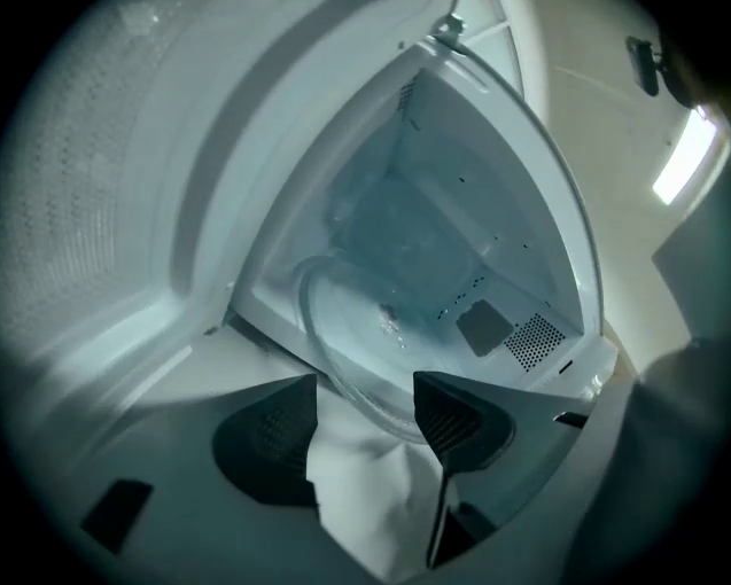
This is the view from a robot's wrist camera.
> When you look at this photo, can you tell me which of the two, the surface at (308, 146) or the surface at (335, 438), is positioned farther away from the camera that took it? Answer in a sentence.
Of the surface at (308, 146) and the surface at (335, 438), the camera is farther from the surface at (335, 438).
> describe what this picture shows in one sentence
A gripper's two fingers point at an open white microwave with a round glass plate inside.
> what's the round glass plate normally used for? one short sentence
It holds food and turns it so it heats evenly.
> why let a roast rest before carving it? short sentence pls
Resting helps the meat keep its juices when it's cut.
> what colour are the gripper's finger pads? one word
Black
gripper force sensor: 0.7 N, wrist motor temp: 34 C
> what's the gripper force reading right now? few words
0.7 N
